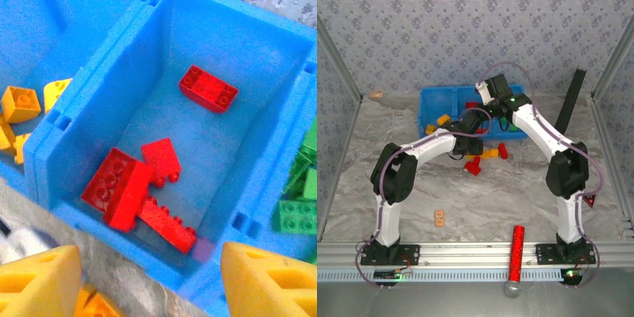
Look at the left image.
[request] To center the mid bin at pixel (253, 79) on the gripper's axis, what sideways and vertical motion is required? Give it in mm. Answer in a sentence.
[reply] 113 millimetres to the right and 31 millimetres up should do it.
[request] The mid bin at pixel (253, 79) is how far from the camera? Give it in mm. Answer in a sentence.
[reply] I'd estimate 277 millimetres.
